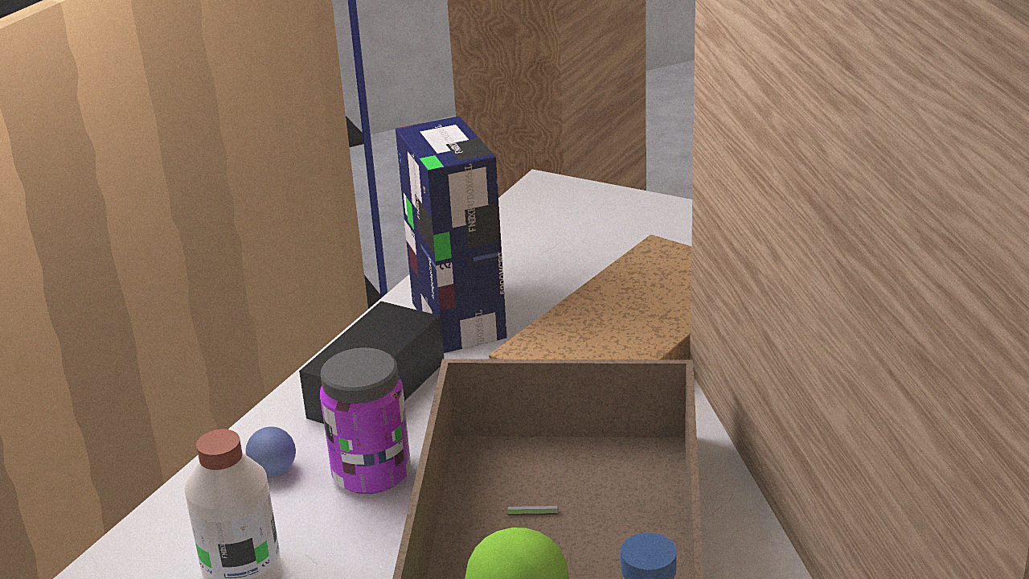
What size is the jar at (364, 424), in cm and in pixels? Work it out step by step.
Physical size ≈ 11.3 cm
Edge pixels: (356, 348), (372, 492)
Apparent size = √((372 − 356)² + (492 − 348)²) = 145 px
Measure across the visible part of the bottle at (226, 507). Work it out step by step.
Physical size ≈ 5.6 cm
Edge pixels: (189, 514), (270, 500)
Apparent size = √((270 − 189)² + (514 − 500)²) = 82 px
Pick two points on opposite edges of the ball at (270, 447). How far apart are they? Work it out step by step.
Physical size ≈ 3.9 cm
Edge pixels: (255, 432), (289, 467)
Apparent size = √((289 − 255)² + (467 − 432)²) = 49 px
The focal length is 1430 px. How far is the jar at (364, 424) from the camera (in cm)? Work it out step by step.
Distance from the camera = focal length × physical size ÷ apparent size = 1430 × 11.3 ÷ 145 = 111.4 cm
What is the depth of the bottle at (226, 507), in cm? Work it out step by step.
Distance from the camera = focal length × physical size ÷ apparent size = 1430 × 5.6 ÷ 82 = 97.7 cm
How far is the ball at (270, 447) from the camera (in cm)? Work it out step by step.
Distance from the camera = focal length × physical size ÷ apparent size = 1430 × 3.9 ÷ 49 = 113.8 cm
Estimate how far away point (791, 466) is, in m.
1.02
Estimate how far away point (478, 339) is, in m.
1.30
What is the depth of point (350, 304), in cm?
182.7
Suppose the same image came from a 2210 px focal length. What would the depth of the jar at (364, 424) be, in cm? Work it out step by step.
Distance from the camera = focal length × physical size ÷ apparent size = 2210 × 11.3 ÷ 145 = 172.2 cm
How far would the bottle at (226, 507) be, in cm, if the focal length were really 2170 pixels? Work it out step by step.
Distance from the camera = focal length × physical size ÷ apparent size = 2170 × 5.6 ÷ 82 = 148.2 cm
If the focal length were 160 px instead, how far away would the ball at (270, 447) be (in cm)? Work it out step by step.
Distance from the camera = focal length × physical size ÷ apparent size = 160 × 3.9 ÷ 49 = 12.7 cm
